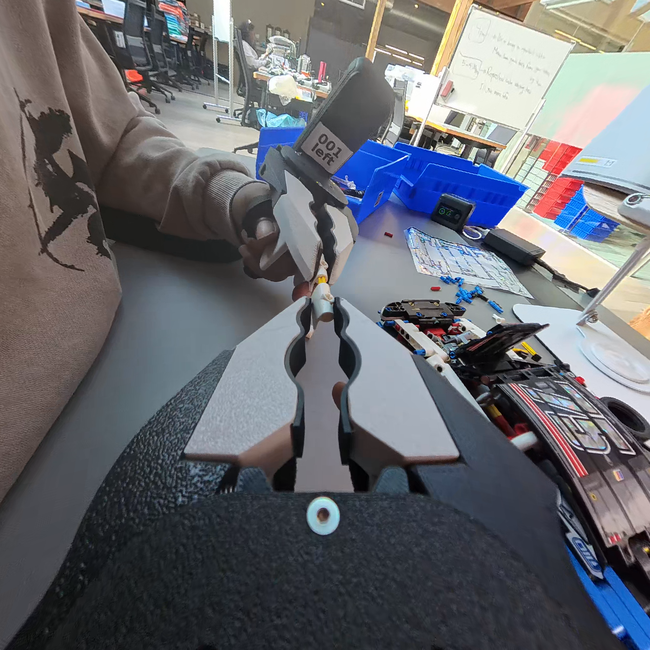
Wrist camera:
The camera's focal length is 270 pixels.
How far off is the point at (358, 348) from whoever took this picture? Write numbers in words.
four inches
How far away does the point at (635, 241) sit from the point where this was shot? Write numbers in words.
one hundred sixty-two inches
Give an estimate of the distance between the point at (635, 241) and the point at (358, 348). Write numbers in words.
two hundred forty-seven inches
